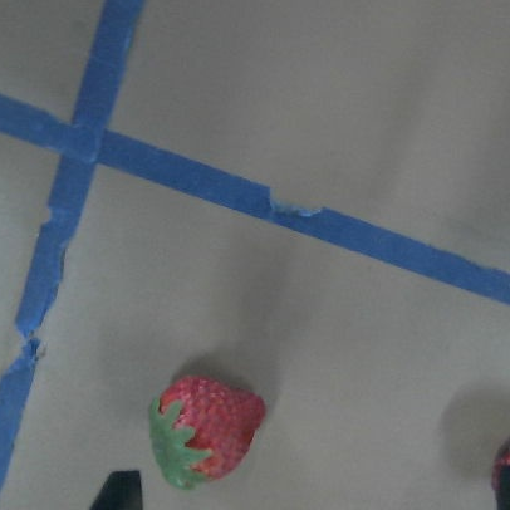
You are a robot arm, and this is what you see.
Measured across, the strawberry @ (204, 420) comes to 3 centimetres.
